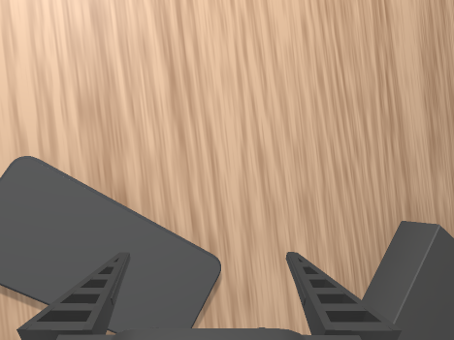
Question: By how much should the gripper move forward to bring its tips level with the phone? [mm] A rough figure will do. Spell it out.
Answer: Thirty-two millimetres.

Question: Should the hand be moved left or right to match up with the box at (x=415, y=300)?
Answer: Right.

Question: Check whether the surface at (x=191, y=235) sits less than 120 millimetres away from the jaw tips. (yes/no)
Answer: Yes.

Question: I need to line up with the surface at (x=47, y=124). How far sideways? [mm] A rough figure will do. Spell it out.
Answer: One hundred five millimetres left.

